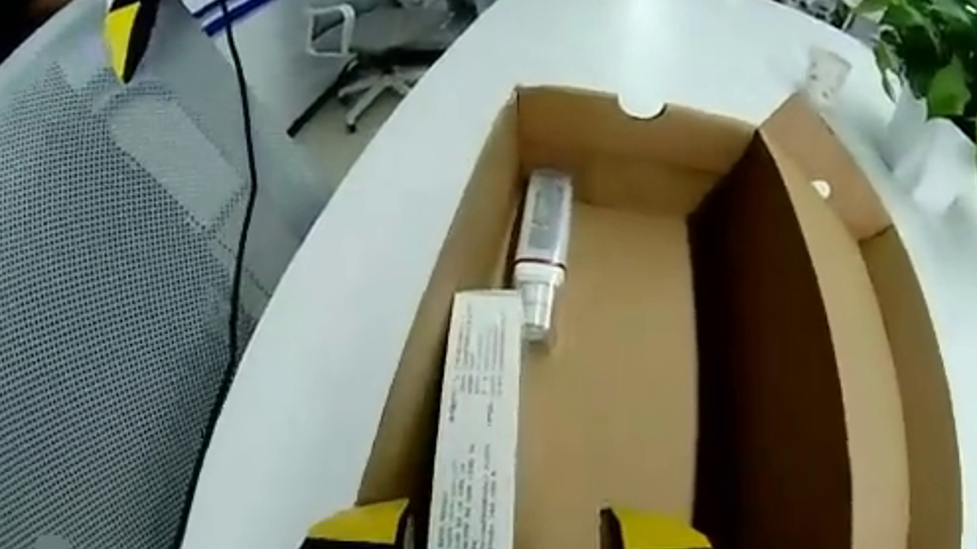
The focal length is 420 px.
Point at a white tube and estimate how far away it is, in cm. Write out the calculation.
Location: (551, 192)
Opposite edges: (515, 253), (564, 258)
Span in pixels = √((564 − 515)² + (258 − 253)²) = 49 px
True span ≈ 2.7 cm
Depth = focal length × true span ÷ span in pixels = 420 × 2.7 ÷ 49 = 23.1 cm
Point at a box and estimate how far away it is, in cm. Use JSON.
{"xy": [476, 433], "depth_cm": 12.4}
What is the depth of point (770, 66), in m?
0.491
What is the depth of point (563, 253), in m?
0.225
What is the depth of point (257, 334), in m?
0.231
